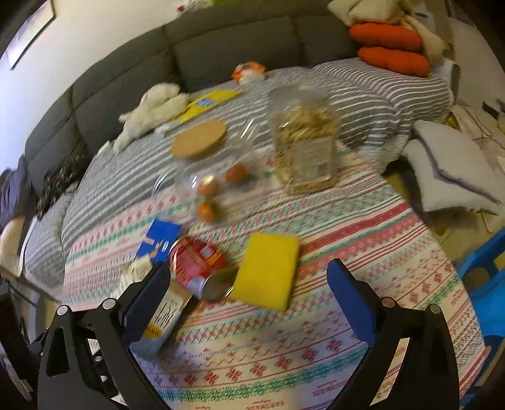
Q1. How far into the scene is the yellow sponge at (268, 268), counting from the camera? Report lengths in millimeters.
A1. About 203 millimeters from the camera.

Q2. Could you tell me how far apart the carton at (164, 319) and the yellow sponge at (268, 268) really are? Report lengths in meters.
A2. It's about 0.139 meters.

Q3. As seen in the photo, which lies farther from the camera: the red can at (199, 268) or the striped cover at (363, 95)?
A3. That's the striped cover.

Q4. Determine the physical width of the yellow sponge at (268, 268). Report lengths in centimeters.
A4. Around 6.2 centimeters across.

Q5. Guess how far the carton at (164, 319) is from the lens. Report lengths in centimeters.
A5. Roughly 18.9 centimeters from the viewpoint.

